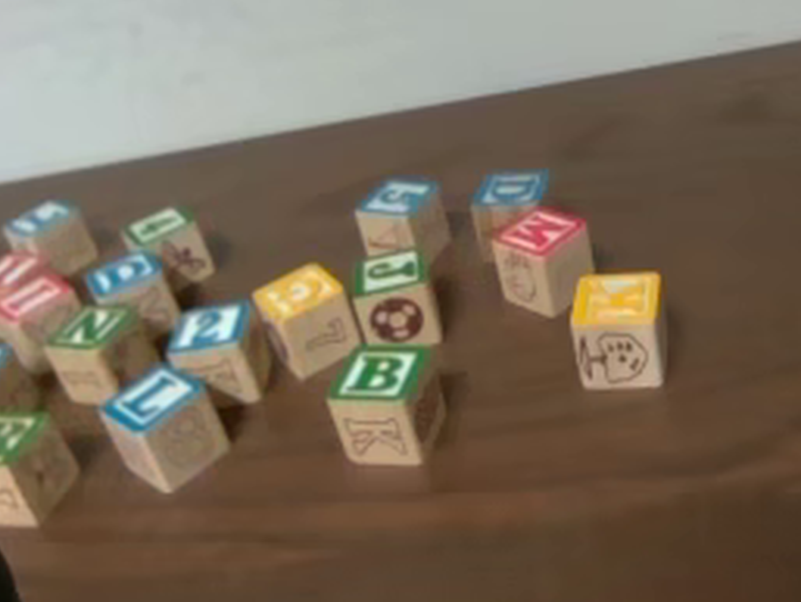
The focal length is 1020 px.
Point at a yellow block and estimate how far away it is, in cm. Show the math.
Location: (618, 301)
Endpoints: (574, 301), (658, 296)
Apparent size = sqrt((658 - 574)**2 + (301 - 296)**2) = 84 px
Actual size ~ 3.1 cm
Distance from the camera = focal length * actual size / apparent size = 1020 * 3.1 / 84 = 37.6 cm
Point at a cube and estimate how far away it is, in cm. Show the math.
Location: (160, 416)
Endpoints: (135, 385), (201, 472)
Apparent size = sqrt((201 - 135)**2 + (472 - 385)**2) = 109 px
Actual size ~ 4.0 cm
Distance from the camera = focal length * actual size / apparent size = 1020 * 4.0 / 109 = 37.4 cm
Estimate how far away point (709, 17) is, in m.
0.601
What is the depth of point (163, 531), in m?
0.354
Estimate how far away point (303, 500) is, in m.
0.354
